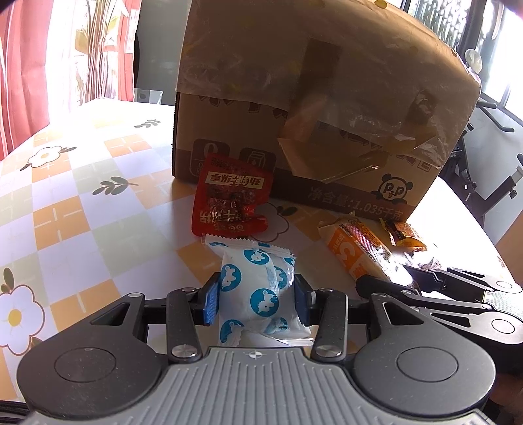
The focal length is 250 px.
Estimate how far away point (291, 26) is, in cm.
14.1
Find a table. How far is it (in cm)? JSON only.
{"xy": [98, 196], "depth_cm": 20.4}
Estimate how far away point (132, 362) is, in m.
0.05
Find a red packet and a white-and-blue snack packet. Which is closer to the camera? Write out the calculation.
Red packet: pixel (230, 204), depth: about 21.8 cm
White-and-blue snack packet: pixel (258, 291), depth: about 12.8 cm
Depths: 12.8 < 21.8
Answer: white-and-blue snack packet
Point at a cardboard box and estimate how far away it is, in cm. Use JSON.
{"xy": [311, 98], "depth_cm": 18.0}
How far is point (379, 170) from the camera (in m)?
0.23
